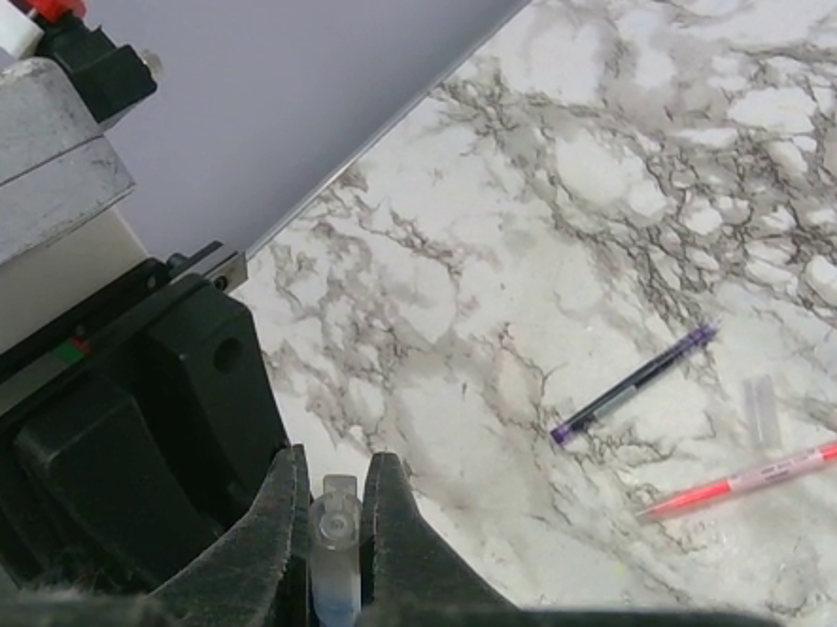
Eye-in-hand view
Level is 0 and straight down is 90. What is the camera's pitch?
50°

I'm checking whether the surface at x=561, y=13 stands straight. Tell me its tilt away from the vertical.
90°

